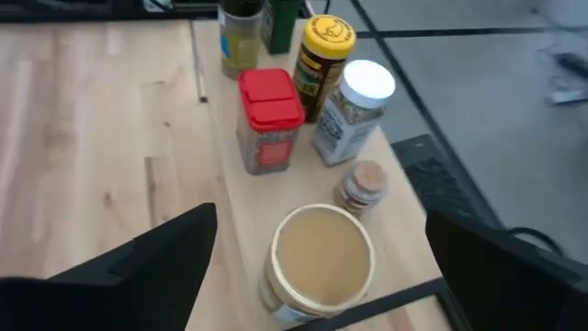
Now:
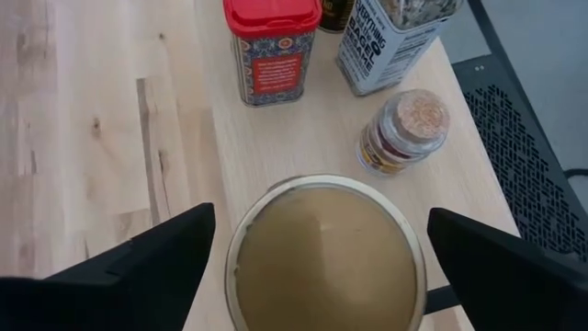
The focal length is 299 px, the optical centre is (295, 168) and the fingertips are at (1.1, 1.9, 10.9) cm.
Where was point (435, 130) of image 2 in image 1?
[380, 184]
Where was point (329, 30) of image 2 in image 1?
[305, 123]
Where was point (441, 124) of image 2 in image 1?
[383, 180]
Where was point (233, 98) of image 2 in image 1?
[240, 170]
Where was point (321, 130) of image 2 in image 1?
[303, 190]
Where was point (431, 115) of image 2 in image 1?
[376, 175]
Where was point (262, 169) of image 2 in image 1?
[264, 220]
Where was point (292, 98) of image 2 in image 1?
[282, 169]
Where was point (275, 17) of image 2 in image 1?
[277, 120]
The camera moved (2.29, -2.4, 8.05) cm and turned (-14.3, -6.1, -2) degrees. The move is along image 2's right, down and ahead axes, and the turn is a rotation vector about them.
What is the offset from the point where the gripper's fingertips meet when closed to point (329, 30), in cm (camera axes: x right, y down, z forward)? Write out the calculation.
In image 1: (305, 123)
Lens distortion: small
With the camera's turn undone = (305, 123) rotated by (14.3, 6.1, 2) degrees = (342, 42)
Disparity in x = 342 - 329 = 13 px
Pixels from centre = 342 - 295 = 47 px
Depth = (focal length * move right - pixels from centre * move ahead) / disparity = (299 * 2.29 - 47 * 8.05) / 13 = (684.71 - 378.35) / 13 = 306.36 / 13 = 23.6 cm
Right of the camera = (x - centre x) * depth / focal length = (329 - 295) * 23.6 / 299 = 2.7 cm
Down from the camera = (y - centre y) * depth / focal length = (30 - 168) * 23.6 / 299 = -10.9 cm
From the fingertips = (right, down, depth) - fingertips = (2.7, -10.9, 23.6) - (1.1, 1.9, 10.9) = (1.6, -12.8, 12.7) cm
Would the fingertips close on that exact spot? no
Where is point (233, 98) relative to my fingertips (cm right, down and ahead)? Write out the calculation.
In image 1: (240, 170)
Lens distortion: small
With the camera's turn undone = (240, 170) rotated by (14.3, 6.1, 2) degrees = (273, 93)
Disparity in x = 273 - 233 = 40 px
Pixels from centre = 273 - 295 = -22 px
Depth = (focal length * move right - pixels from centre * move ahead) / disparity = (299 * 2.29 - (-22) * 8.05) / 40 = (684.71 - (-177.1)) / 40 = 861.81 / 40 = 21.5 cm
Right of the camera = (x - centre x) * depth / focal length = (233 - 295) * 21.5 / 299 = -4.5 cm
Down from the camera = (y - centre y) * depth / focal length = (98 - 168) * 21.5 / 299 = -5.0 cm
From the fingertips = (right, down, depth) - fingertips = (-4.5, -5.0, 21.5) - (1.1, 1.9, 10.9) = (-5.6, -6.9, 10.6) cm
Would the fingertips close on that exact spot? no
